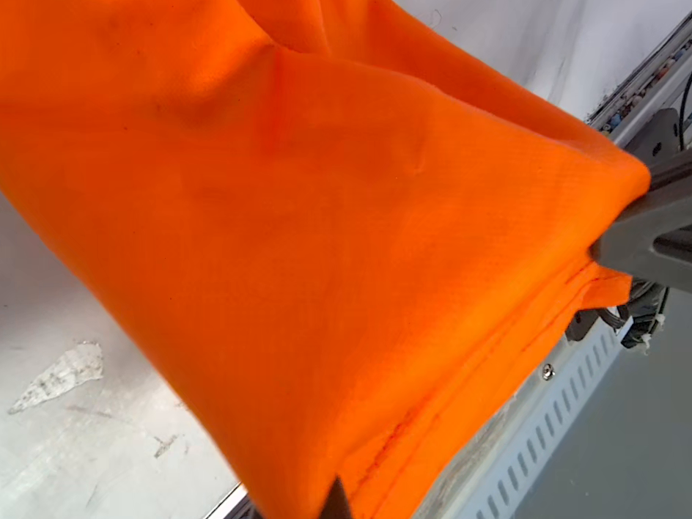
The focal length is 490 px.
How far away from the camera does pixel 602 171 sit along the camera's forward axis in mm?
141

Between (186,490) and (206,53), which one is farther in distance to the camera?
(186,490)

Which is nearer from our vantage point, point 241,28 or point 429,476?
point 429,476

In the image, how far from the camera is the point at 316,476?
3.21 inches

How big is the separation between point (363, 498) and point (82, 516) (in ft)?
0.407

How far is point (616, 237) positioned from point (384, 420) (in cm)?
10.1

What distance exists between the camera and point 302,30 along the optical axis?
0.178 meters

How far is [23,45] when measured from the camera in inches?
5.29

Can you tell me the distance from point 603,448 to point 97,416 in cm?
36.3

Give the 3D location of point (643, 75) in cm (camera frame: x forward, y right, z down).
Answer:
(39.7, 23.2, -13.7)

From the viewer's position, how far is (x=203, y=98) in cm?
15.2

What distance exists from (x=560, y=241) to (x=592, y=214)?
18 millimetres

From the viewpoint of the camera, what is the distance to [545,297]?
14.5 cm

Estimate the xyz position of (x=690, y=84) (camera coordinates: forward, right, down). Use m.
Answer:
(0.443, 0.298, -0.144)

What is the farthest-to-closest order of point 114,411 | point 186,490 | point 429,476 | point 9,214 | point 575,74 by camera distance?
point 575,74, point 186,490, point 114,411, point 9,214, point 429,476

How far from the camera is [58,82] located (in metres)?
0.139

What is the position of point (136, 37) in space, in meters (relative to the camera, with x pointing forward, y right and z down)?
(0.145, -0.066, -0.065)

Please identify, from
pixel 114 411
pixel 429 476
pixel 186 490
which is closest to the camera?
pixel 429 476

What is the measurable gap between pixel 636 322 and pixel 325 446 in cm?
38.7

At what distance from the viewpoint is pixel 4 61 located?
133 millimetres

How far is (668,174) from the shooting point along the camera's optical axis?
15.7 centimetres

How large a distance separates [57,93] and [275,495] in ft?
0.408

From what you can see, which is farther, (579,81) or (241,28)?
(579,81)
